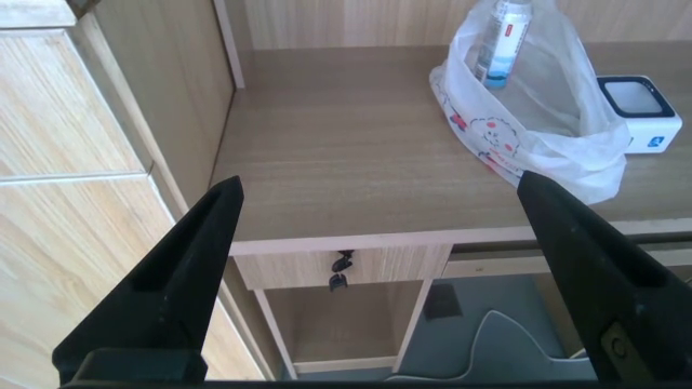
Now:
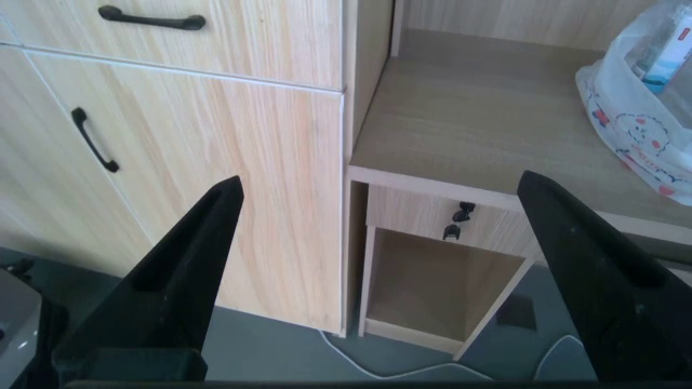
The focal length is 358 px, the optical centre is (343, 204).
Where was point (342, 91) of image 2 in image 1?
[147, 171]
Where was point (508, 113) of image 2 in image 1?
[370, 133]
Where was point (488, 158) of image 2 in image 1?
[355, 193]
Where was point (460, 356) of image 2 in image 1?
[398, 365]
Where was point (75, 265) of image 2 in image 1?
out of view
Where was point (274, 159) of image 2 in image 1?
[102, 255]
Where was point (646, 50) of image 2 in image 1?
[482, 47]
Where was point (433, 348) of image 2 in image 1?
[369, 368]
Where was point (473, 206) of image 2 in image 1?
[351, 252]
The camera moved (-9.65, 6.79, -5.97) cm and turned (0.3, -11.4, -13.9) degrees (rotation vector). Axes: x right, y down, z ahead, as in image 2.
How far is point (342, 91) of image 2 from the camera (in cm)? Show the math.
Same point in image 1: (147, 171)
Lens distortion: small
With the camera's turn undone = (147, 171) rotated by (-0.3, 11.4, 13.9) degrees = (243, 141)
Disparity in x = 243 - 342 = -99 px
Pixels from centre = 243 - 343 = -100 px
Depth = (focal length * move right - pixels from centre * move ahead) / disparity = (358 * (-9.65) - (-100) * (-5.97)) / (-99) = (-3454.7 - 597) / (-99) = -4051.7 / (-99) = 40.9 cm
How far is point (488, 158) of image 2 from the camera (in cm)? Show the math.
Same point in image 1: (355, 193)
Lens distortion: small
With the camera's turn undone = (355, 193) rotated by (-0.3, 11.4, 13.9) degrees = (429, 207)
Disparity in x = 429 - 488 = -59 px
Pixels from centre = 429 - 343 = 86 px
Depth = (focal length * move right - pixels from centre * move ahead) / disparity = (358 * (-9.65) - 86 * (-5.97)) / (-59) = (-3454.7 - (-513.42)) / (-59) = -2941.28 / (-59) = 49.9 cm
